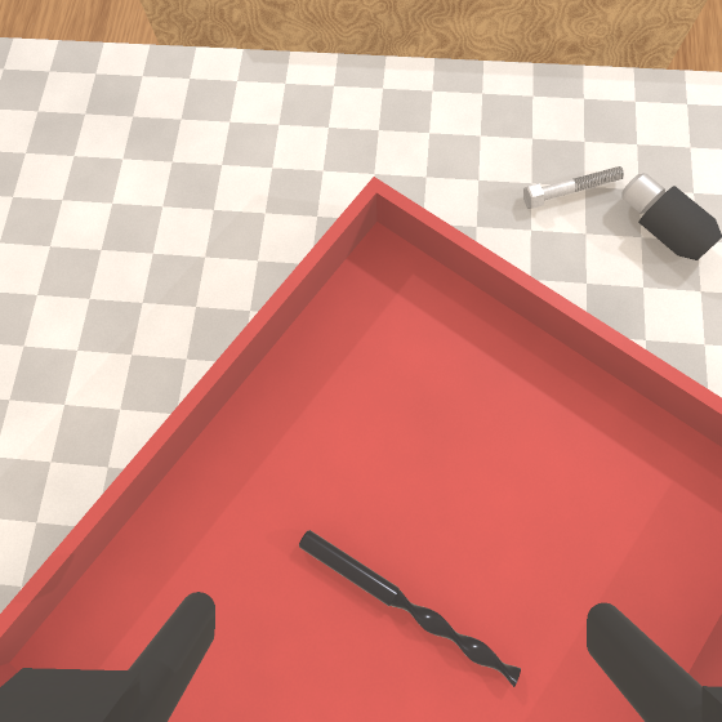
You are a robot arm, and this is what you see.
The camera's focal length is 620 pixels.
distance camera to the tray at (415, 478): 24 cm.
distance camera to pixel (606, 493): 23 cm.
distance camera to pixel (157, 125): 29 cm.
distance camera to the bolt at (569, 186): 27 cm.
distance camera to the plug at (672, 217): 25 cm.
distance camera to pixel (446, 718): 21 cm.
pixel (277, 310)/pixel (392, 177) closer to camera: Pixel (277, 310).
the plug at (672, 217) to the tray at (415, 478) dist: 15 cm.
